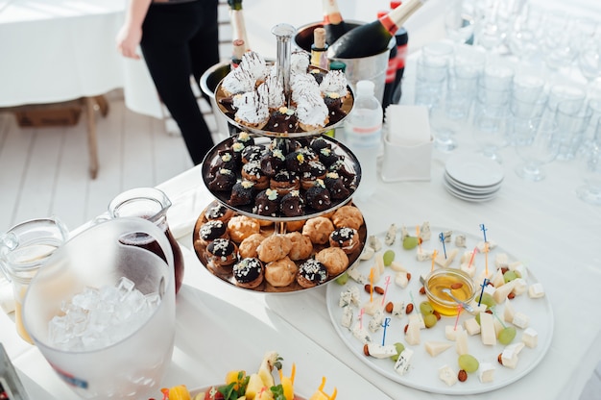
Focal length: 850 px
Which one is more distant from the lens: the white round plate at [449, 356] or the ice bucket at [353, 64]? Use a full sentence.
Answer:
Depth comparison of the white round plate at [449, 356] and the ice bucket at [353, 64]: the farther is the ice bucket.
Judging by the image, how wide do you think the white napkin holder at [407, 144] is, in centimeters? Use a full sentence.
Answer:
The breadth of the white napkin holder at [407, 144] is about 9.2 centimeters.
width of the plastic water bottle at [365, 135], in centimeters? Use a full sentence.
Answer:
The real-world width of the plastic water bottle at [365, 135] is close to 6.7 centimeters.
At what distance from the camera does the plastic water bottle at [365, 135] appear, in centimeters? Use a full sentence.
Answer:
The plastic water bottle at [365, 135] has a depth from the camera of 155.5 centimeters.
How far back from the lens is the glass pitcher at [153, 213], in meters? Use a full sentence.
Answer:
The distance from the camera to the glass pitcher at [153, 213] is 1.340 meters.
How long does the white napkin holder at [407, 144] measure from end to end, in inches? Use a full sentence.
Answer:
The true length of the white napkin holder at [407, 144], not its pixel size, is 5.6 inches.
